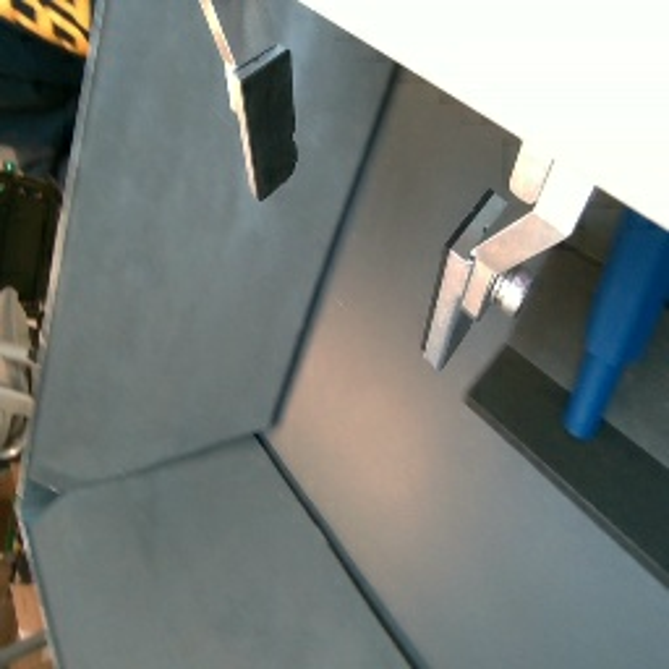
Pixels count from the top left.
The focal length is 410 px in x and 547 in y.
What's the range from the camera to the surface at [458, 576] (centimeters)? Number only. 26.8
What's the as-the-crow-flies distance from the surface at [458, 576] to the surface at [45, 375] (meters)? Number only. 0.367
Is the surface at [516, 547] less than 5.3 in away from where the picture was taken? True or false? False
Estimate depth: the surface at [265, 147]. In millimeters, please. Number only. 154
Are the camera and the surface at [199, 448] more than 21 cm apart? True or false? True
